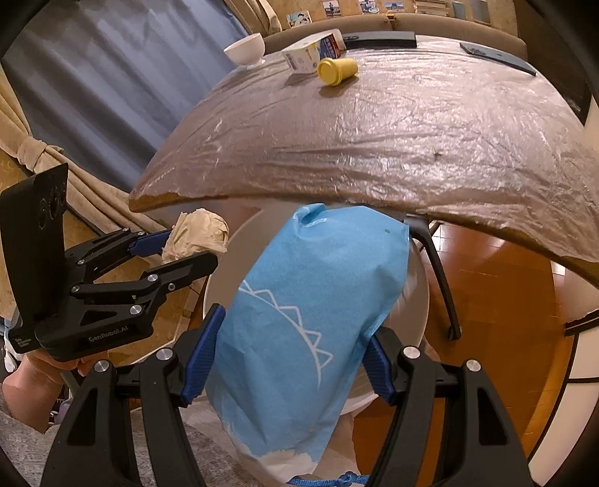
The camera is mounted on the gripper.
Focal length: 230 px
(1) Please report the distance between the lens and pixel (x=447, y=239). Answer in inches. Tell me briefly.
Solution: Seen from the camera, pixel (x=447, y=239) lies at a depth of 38.1in.
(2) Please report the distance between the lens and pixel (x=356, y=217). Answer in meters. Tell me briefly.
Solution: The distance between the lens and pixel (x=356, y=217) is 0.110m.
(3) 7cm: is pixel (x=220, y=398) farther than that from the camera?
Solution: yes
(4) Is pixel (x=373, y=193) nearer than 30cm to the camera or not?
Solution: yes
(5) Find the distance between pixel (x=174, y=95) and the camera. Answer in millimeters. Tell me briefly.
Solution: In this image, the depth of pixel (x=174, y=95) is roughly 879mm.
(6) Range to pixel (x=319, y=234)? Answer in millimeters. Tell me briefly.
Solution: Pixel (x=319, y=234) lies at roughly 104mm from the camera.
